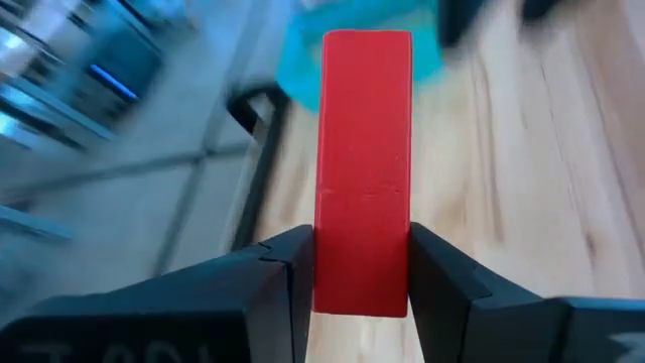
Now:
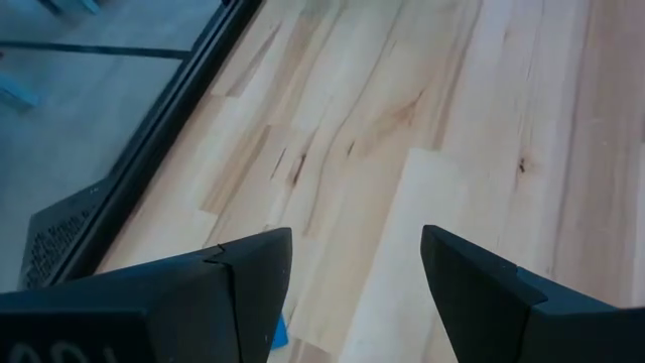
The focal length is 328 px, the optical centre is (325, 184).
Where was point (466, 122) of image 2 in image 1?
[518, 207]
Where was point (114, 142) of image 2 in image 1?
[147, 253]
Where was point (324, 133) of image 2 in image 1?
hidden
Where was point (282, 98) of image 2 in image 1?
hidden
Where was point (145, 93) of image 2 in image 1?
[167, 199]
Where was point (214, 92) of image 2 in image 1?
[267, 219]
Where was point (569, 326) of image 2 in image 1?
on the gripper
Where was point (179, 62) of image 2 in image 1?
[193, 163]
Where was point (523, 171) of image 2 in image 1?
[594, 250]
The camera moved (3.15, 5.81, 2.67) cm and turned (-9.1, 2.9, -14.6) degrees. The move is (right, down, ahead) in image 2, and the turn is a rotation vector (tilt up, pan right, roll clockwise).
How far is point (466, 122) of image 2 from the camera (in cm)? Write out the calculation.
Match in image 1: (518, 207)
Lens distortion: small
Without the rotation = (518, 207) rotated by (9.1, -2.9, 14.6) degrees = (490, 200)
Disparity in y = 200 − 122 = 78 px
Pixels from centre = 200 − 184 = 16 px
Depth = (focal length × move down − pixels from centre × move ahead) ÷ disparity = (328 × 5.81 − 16 × 2.67) ÷ 78 = (1905.68 − 42.72) ÷ 78 = 1862.96 ÷ 78 = 23.9 cm
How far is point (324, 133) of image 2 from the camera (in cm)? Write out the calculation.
Match in image 1: hidden, so can't triangulate
Depth by eye ≈ 27.2 cm
